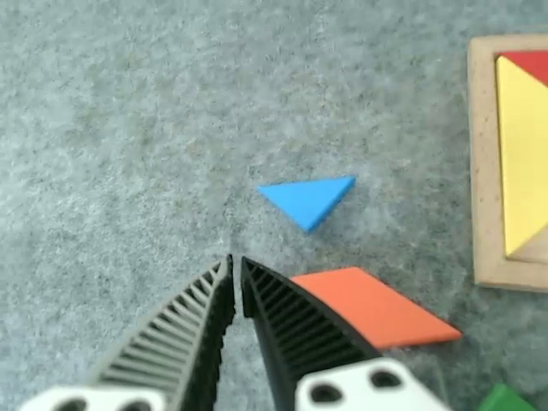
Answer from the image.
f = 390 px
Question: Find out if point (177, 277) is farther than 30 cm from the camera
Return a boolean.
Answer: False

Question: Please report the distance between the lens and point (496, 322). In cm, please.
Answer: Roughly 16.2 cm.

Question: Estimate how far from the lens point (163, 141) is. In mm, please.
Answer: Roughly 210 mm.

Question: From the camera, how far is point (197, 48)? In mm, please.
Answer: Roughly 222 mm.

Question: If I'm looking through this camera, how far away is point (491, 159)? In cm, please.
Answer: Roughly 16.8 cm.

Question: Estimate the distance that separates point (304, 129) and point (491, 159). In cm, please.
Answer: Roughly 8.4 cm.

